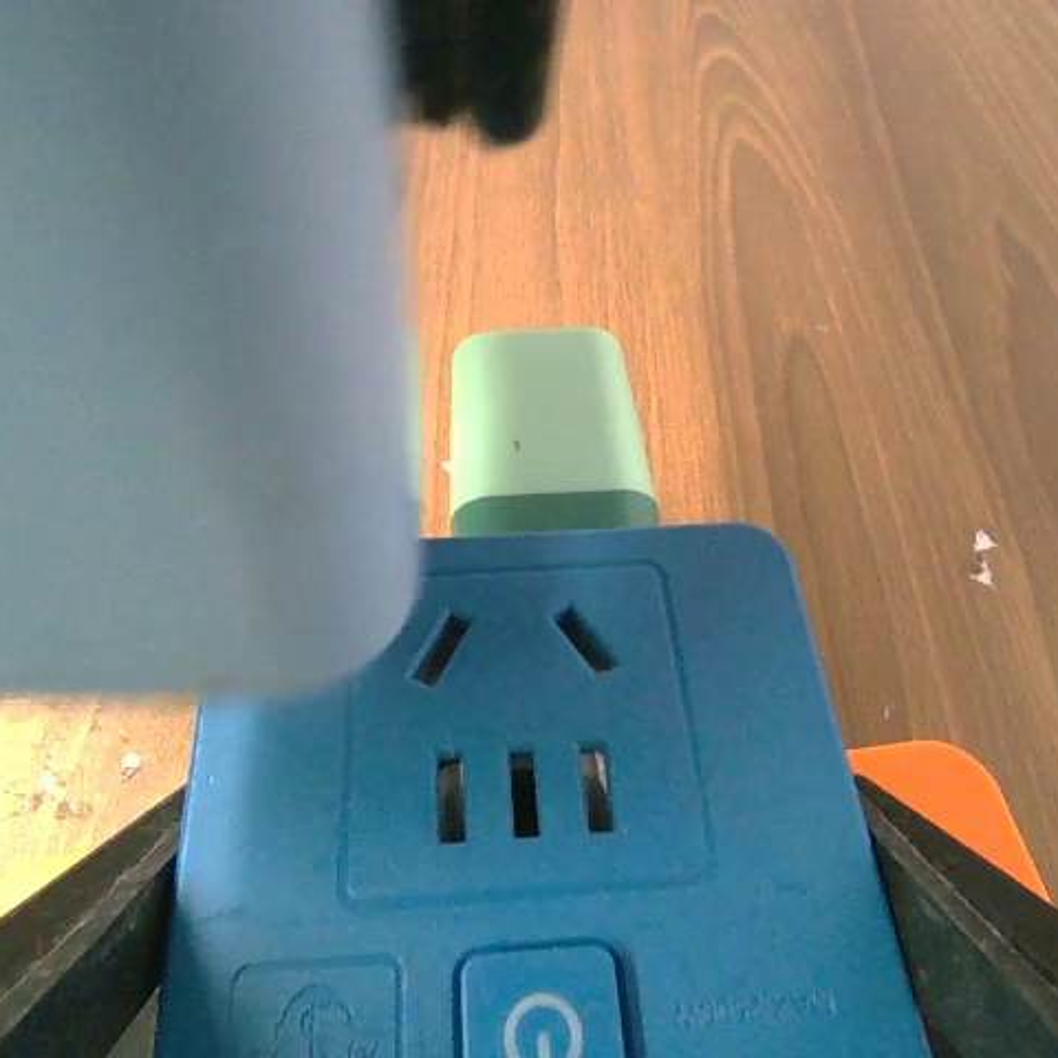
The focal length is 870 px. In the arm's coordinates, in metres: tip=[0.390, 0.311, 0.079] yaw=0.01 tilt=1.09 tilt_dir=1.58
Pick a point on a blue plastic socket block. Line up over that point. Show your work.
Blue plastic socket block: pixel (527, 772)
Spot straight below the gripper: (532, 828)
Gap right in the picture: about -0.001 m
Gap up in the picture: about -0.002 m
Picture right, in the arm's axes = (cos(yaw), sin(yaw)) = (cos(0.01), sin(0.01)) = (1.000, 0.010)
Picture up, in the arm's axes = (-sin(yaw), cos(yaw)) = (-0.010, 1.000)
Move = gap right * picture right + gap up * picture up = -0.001 * (1.000, 0.010) + (-0.002) * (-0.010, 1.000) = (-0.001, -0.002) m
New position = tip + move = (0.390, 0.311) + (-0.001, -0.002) = (0.389, 0.309) m
Length of the move = sqrt((-0.001)^2 + (-0.002)^2) = 0.002 m
Already lined up (within 0.02 m)? 0.002 < 0.02, so yes
